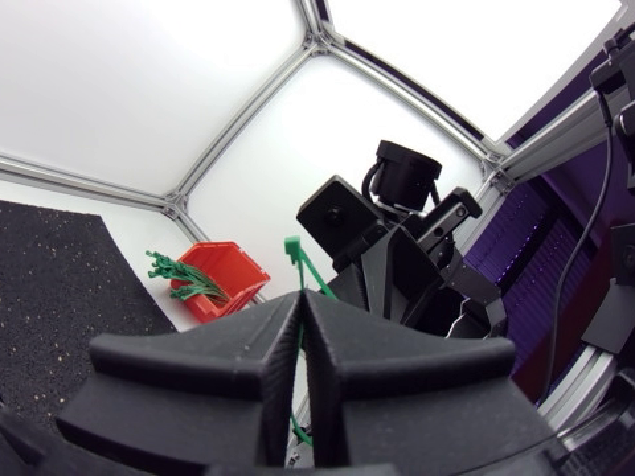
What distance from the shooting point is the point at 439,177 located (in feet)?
2.609

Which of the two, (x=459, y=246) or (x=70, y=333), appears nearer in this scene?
(x=70, y=333)

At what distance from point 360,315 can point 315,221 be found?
148 mm

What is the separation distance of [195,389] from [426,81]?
85.4 cm

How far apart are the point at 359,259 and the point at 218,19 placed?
68.1 cm

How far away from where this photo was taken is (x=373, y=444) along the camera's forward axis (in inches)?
1.18

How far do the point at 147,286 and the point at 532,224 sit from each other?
9.692 ft

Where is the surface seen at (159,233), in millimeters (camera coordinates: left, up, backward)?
(433, 7, -745)

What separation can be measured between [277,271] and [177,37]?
26.70 inches

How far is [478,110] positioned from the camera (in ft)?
2.092

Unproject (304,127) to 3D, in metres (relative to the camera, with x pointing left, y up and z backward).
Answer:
(0.036, 0.334, -0.866)

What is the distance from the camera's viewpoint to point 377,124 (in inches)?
32.63

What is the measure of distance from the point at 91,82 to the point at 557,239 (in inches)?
125.15

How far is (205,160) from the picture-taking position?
888mm

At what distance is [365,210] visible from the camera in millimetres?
212

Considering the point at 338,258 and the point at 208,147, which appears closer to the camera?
the point at 338,258

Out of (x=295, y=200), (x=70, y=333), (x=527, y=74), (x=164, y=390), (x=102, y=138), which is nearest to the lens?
(x=164, y=390)

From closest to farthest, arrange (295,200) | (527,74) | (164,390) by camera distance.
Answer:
(164,390), (527,74), (295,200)

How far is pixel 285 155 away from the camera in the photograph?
875mm

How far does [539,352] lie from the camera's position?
6.317 feet

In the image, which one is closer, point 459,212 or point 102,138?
point 459,212

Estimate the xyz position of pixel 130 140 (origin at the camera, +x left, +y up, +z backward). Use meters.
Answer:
(0.468, 0.237, -0.617)

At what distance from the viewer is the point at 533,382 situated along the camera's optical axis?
5.647 feet
